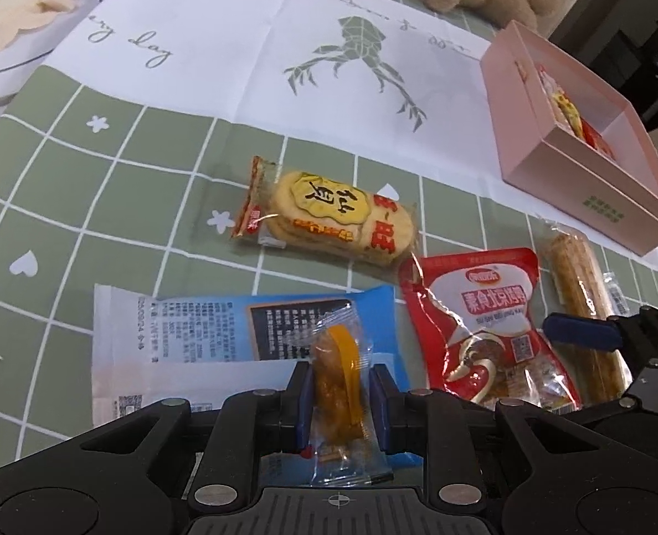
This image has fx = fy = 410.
Estimate the camera's range to the small yellow candy located at (339, 380). (Unit: mm) A rough figure will do. Reply in plain English.
Around 144mm.
How far is the spot at pixel (643, 263) from me, looking through this camera in mm? A rough figure will do. Reply in plain English.
Looks like 340mm.
The spot at pixel (294, 74) and the spot at pixel (55, 147): which one is nearer to the camera? Reply in plain English.
The spot at pixel (55, 147) is closer to the camera.
Is it the case that the spot at pixel (605, 347) lies farther from the camera than the spot at pixel (384, 387)? (yes/no)
yes
How far back from the lens is the spot at pixel (15, 407) in mm? A rough figure will do. Reply in plain English.
The depth is 137mm.
Along the viewing direction, how far away is the spot at pixel (502, 370) in mm? A rough figure will do. Reply in plain English.
Maybe 203mm.
Using depth, how far is the small yellow candy located at (339, 380) from the spot at pixel (294, 74) in mm? A rough figure will do. Reply in plain English.
Just about 239mm.
